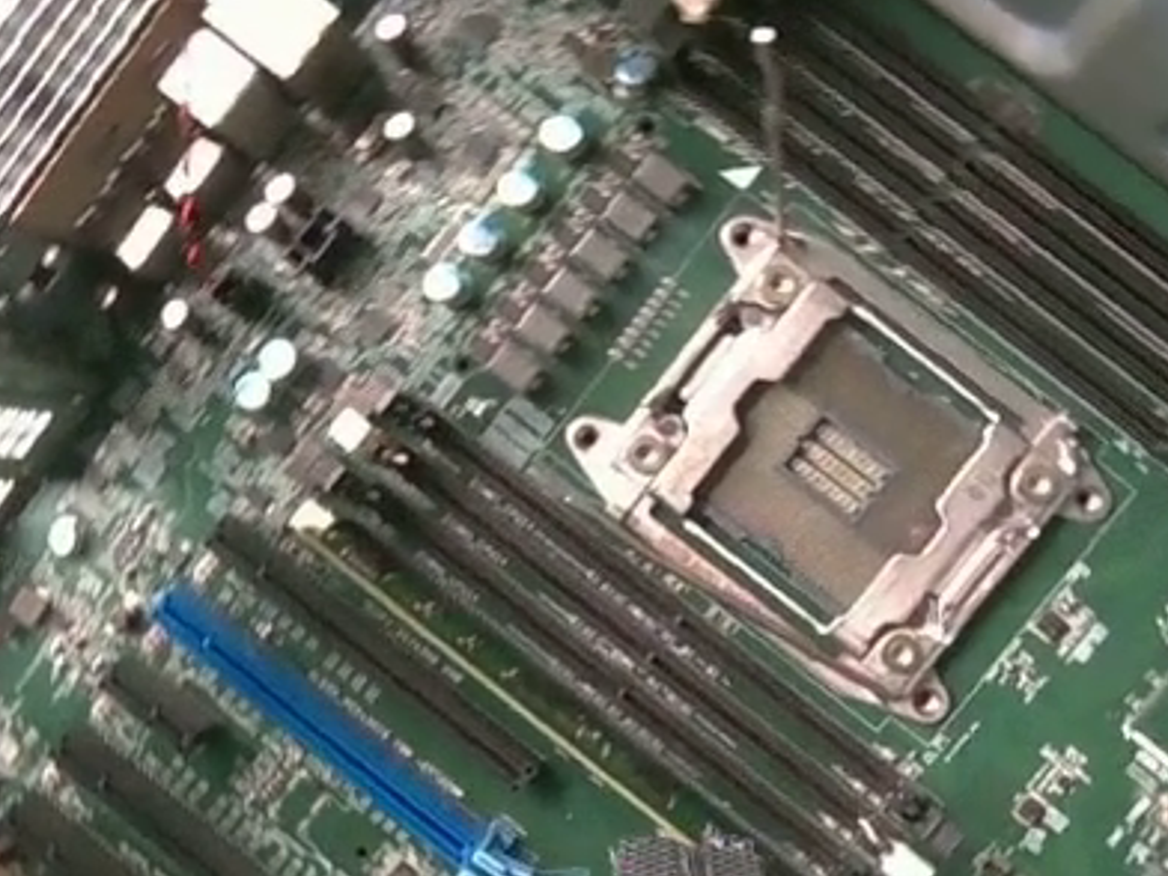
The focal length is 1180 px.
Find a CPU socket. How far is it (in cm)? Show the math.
Location: (832, 466)
Edge pixels: (680, 351), (994, 588)
Size in the image = sqrt((994 - 680)^2 + (588 - 351)^2) = 393 px
Actual size ≈ 8.5 cm
Distance from the camera = focal length * actual size / size in the image = 1180 * 8.5 / 393 = 25.5 cm
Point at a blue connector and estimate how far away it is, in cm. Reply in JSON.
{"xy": [481, 850], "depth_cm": 25.5}
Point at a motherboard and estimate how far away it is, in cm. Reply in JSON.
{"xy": [692, 418], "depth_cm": 25.6}
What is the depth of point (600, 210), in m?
0.262
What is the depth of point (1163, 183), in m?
0.252
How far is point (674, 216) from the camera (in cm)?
26.3
